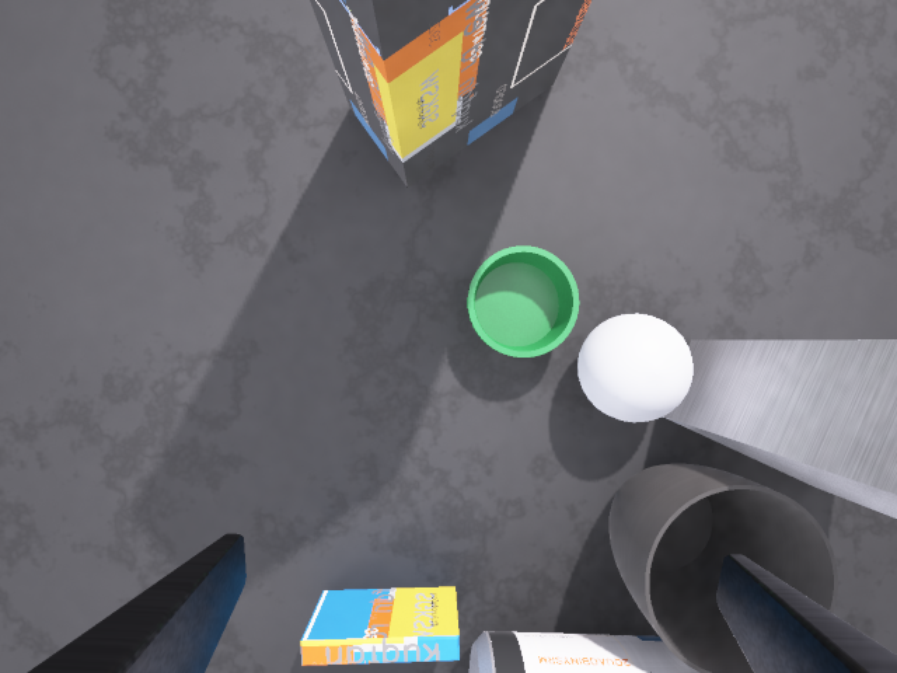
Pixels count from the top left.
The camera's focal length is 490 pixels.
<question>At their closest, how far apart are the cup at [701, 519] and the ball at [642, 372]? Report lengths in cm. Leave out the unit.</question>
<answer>1.9</answer>
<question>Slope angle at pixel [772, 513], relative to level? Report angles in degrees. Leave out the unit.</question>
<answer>86</answer>
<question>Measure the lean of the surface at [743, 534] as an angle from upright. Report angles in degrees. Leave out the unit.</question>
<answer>14</answer>
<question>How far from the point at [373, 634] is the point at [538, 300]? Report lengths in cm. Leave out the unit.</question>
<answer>14.4</answer>
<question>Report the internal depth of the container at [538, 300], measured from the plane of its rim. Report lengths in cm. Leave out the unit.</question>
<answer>1.6</answer>
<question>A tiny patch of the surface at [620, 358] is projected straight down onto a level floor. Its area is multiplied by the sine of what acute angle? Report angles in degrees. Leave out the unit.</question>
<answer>54</answer>
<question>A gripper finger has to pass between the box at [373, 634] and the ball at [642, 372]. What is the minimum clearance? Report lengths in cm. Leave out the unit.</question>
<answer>9.7</answer>
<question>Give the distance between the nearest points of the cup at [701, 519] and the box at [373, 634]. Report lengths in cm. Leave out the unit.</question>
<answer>6.3</answer>
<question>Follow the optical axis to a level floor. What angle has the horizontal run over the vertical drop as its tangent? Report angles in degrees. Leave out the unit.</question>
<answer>1</answer>
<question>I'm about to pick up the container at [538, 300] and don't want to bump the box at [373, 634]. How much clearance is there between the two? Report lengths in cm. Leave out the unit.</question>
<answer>10.3</answer>
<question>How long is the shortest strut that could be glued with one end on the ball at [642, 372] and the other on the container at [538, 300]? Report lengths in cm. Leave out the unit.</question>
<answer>0.7</answer>
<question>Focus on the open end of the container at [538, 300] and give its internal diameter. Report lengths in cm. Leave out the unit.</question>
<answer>3.9</answer>
